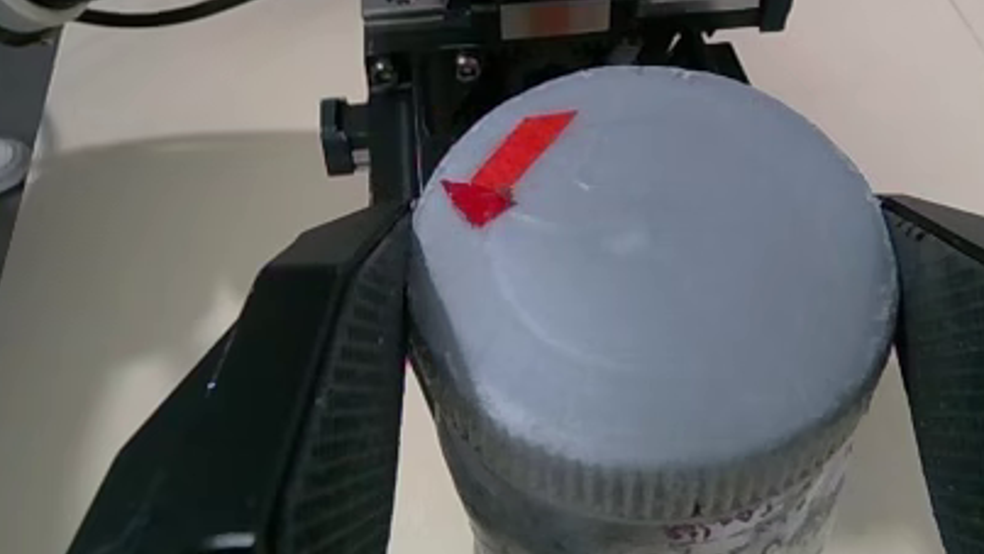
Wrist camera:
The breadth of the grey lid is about 46mm.
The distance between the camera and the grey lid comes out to 86mm.
